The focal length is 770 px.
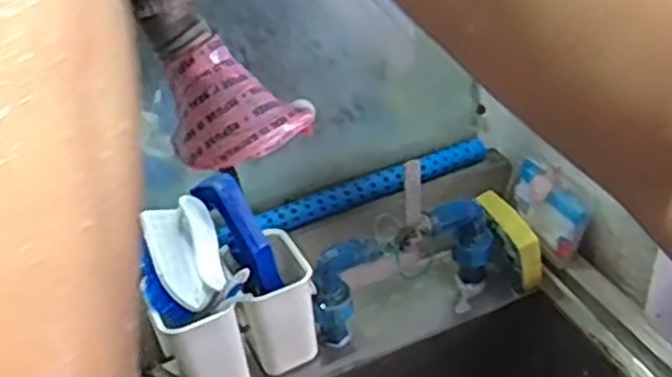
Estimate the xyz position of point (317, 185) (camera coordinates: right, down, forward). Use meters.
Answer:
(-0.020, -0.003, 0.854)

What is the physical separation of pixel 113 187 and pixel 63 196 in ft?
0.071

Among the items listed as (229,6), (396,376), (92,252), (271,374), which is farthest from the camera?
(396,376)

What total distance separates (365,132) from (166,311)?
11.51 inches

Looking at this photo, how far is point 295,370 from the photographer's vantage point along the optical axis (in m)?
0.770

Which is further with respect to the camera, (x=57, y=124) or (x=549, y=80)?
(x=549, y=80)

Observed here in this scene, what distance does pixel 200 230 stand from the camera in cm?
69.1

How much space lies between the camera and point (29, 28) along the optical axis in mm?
230

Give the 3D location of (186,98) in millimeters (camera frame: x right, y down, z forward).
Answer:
(-70, -42, 374)

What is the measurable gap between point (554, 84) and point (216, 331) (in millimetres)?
510

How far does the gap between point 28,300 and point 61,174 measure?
0.125 ft

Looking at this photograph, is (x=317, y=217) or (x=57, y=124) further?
(x=317, y=217)

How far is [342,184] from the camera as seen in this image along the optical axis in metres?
0.860

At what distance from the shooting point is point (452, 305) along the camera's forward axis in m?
0.825

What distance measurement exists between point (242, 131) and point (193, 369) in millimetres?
390

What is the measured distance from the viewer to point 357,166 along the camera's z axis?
0.867 meters

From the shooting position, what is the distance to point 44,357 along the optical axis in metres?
0.199

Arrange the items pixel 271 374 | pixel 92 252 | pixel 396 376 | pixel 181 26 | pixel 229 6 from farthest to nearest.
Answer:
pixel 396 376, pixel 271 374, pixel 229 6, pixel 181 26, pixel 92 252

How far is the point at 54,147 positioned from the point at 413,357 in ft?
2.901

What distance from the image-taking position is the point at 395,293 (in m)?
0.853

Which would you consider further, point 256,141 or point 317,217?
point 317,217

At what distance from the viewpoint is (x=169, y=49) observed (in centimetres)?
37.0

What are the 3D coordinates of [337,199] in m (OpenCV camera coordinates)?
(0.002, 0.012, 0.845)
